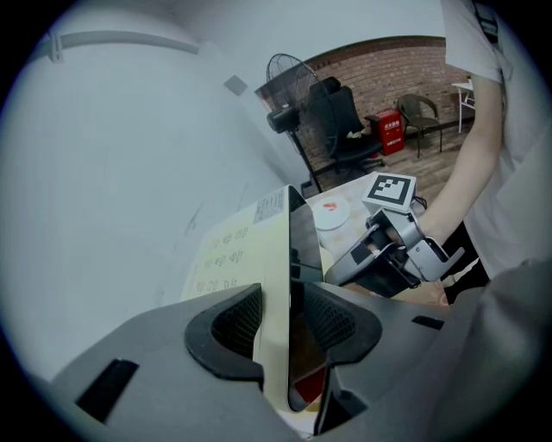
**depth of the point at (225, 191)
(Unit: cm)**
Somewhere near 54.7 cm.

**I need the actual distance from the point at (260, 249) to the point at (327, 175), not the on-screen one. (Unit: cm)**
Looks like 177.5 cm.

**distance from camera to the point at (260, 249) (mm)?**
Approximately 121 mm.

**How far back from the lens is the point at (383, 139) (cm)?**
I'd say 107.6 cm.

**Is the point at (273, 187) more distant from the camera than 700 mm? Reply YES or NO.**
YES

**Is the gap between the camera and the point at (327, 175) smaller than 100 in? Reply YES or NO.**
YES

